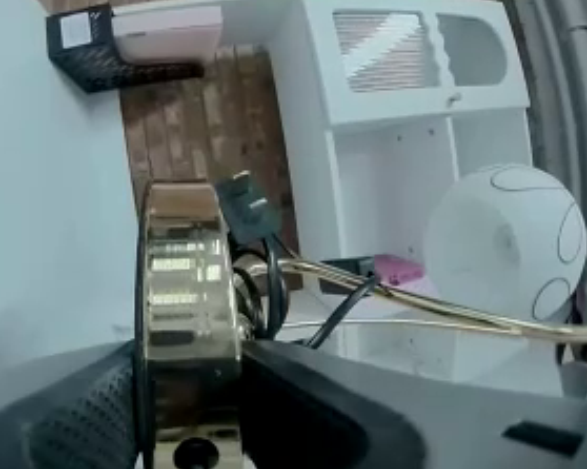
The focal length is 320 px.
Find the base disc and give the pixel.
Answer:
(192, 303)

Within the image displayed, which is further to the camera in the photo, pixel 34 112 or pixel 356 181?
pixel 356 181

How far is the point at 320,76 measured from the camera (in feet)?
1.929

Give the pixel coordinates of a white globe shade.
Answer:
[505, 242]

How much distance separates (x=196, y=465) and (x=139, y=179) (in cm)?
82.8

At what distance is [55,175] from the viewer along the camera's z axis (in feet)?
1.353

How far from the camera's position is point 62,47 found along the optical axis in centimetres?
38.7

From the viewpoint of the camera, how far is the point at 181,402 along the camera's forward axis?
0.305ft

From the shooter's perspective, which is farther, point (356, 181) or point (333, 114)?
point (356, 181)

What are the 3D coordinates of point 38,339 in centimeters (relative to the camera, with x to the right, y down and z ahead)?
(-30.8, 14.9, 31.4)

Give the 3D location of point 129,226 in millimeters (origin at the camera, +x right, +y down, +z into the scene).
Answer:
(-404, -13, 721)

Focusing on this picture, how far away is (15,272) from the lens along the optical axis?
0.903 ft

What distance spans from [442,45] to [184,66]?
2.030ft

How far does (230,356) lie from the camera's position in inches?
3.85

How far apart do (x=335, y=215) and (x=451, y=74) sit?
0.438 metres

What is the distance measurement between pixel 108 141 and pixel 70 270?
383mm

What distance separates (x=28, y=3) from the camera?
11.76 inches

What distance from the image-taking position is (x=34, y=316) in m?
0.310

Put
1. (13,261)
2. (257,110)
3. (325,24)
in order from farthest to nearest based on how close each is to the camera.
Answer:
1. (257,110)
2. (325,24)
3. (13,261)
